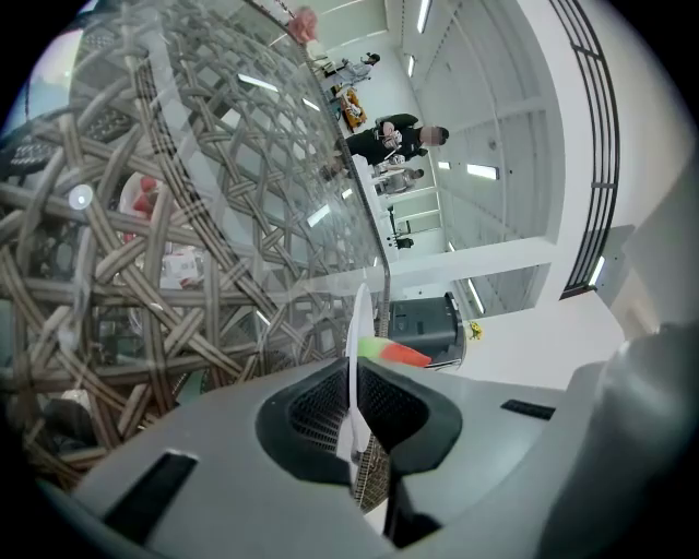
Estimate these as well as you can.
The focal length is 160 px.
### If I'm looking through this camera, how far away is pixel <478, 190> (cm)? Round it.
273 centimetres.

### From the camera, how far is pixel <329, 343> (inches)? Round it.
6 inches.

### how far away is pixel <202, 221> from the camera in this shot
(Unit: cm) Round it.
6 centimetres.

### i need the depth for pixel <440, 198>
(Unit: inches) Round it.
190 inches.

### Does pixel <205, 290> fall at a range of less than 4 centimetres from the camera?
No.

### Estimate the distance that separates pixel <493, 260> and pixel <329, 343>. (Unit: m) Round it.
1.79 metres.

